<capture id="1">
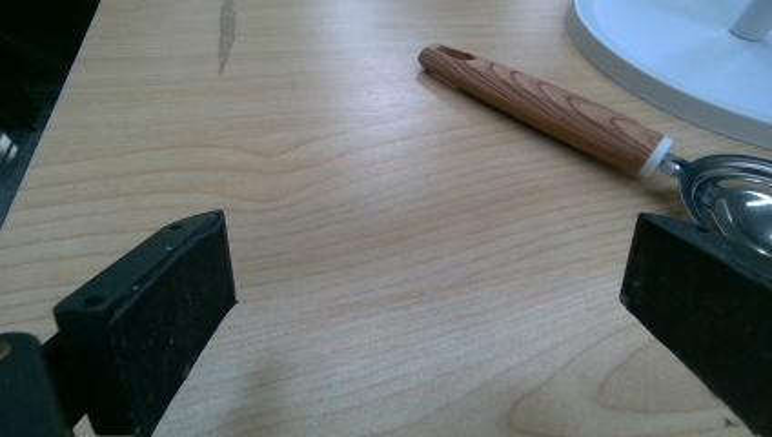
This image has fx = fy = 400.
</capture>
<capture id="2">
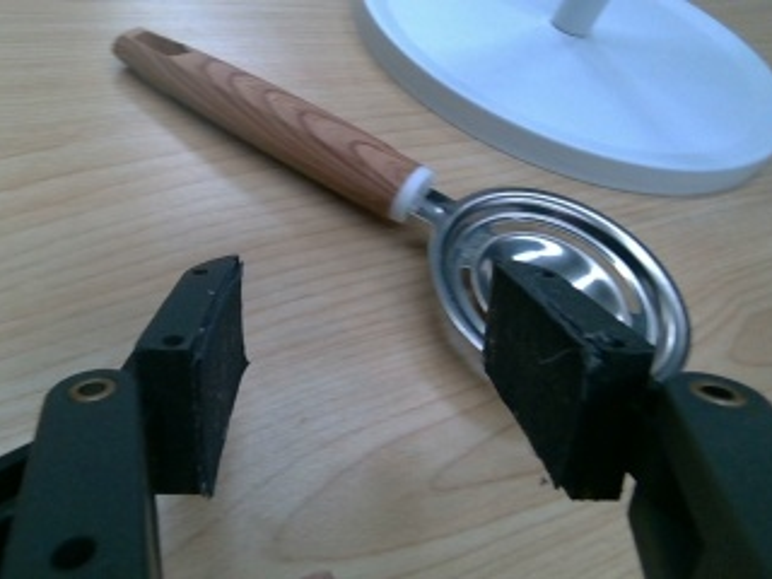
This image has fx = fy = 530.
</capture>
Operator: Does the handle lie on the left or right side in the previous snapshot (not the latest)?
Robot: right
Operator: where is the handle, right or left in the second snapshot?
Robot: left
